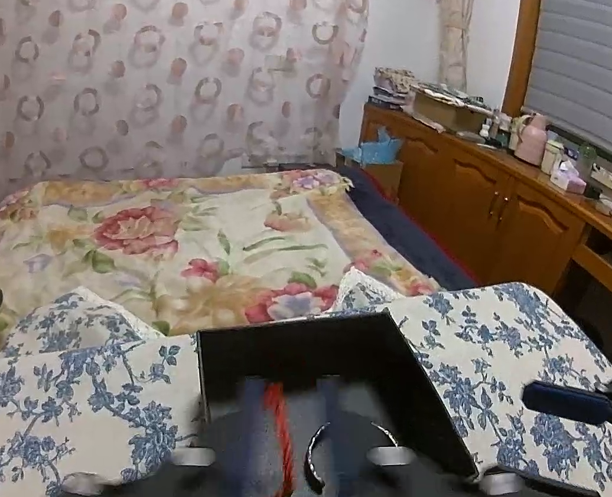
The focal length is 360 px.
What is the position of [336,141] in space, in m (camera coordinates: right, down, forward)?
(0.190, -0.664, 2.190)

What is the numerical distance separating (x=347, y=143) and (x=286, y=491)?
226.6cm

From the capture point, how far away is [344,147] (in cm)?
227.2

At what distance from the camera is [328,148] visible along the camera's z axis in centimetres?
220.1

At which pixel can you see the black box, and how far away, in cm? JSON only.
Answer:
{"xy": [417, 397], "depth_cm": 20.1}

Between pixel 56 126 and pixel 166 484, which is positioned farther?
pixel 56 126

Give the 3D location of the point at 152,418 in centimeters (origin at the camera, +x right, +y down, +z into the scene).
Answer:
(-10.1, 11.0, 20.5)

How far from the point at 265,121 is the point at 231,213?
1.088 meters

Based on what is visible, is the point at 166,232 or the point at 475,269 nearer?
the point at 166,232

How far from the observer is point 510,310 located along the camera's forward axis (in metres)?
0.359

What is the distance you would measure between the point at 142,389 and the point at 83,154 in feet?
6.190

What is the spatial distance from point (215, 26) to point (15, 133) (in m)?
1.189

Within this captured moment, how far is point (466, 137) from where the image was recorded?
5.149 ft

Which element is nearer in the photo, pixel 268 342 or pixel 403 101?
pixel 268 342

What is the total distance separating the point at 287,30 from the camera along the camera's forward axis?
68.93 inches

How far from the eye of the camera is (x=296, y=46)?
1809 mm

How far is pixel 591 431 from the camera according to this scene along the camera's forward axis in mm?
222

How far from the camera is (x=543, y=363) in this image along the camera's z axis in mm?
294
